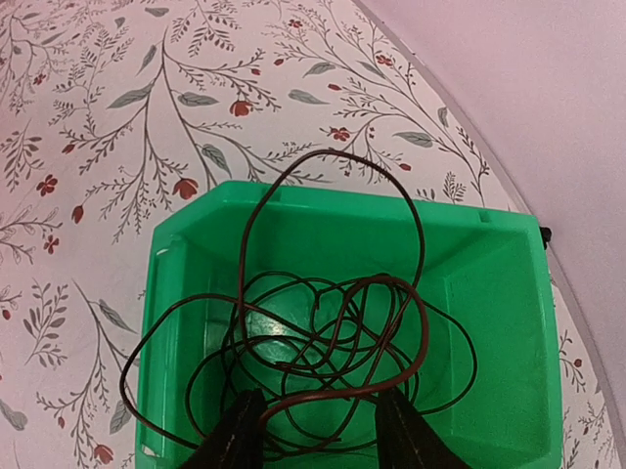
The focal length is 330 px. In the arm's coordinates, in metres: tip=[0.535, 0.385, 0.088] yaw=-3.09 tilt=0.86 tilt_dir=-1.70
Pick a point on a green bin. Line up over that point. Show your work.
Green bin: pixel (485, 271)
Spot straight below the gripper: (290, 388)
Offset right in the picture ≈ 0.096 m
Offset up in the picture ≈ 0.052 m
Picture right, in the arm's axes = (cos(yaw), sin(yaw)) = (cos(-3.09), sin(-3.09)) = (-0.999, -0.052)
Picture up, in the arm's axes = (-sin(yaw), cos(yaw)) = (0.052, -0.999)
Move = offset right × picture right + offset up × picture up = 0.096 × (-0.999, -0.052) + 0.052 × (0.052, -0.999) = (-0.093, -0.057) m
Goal = tip + move = (0.535, 0.385) + (-0.093, -0.057) = (0.442, 0.328) m
Distance to move = √((-0.093)² + (-0.057)²) = 0.109 m
Lined up before moving (within 0.02 m)? 0.109 ≥ 0.02, so no
